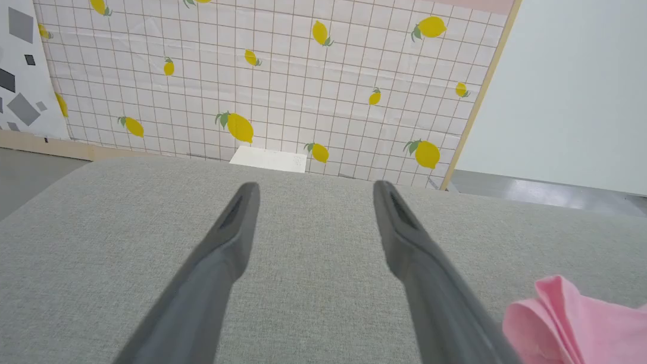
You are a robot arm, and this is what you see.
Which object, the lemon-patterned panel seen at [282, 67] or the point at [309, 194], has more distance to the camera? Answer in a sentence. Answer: That would be the lemon-patterned panel seen at [282, 67].
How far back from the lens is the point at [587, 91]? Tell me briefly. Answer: Around 0.992m.
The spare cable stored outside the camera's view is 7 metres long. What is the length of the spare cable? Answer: The spare cable is 7 metres long.
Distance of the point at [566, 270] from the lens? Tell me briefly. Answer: Estimated at 0.307m.
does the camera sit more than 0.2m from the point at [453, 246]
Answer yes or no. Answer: Yes.
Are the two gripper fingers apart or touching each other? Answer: The two gripper fingers are apart.
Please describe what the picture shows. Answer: Two dark gripper fingers extend over a grey textured surface, with a piece of pink fabric at the lower right and a white gridded backdrop decorated with yellow lemons behind.
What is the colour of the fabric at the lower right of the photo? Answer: Pink
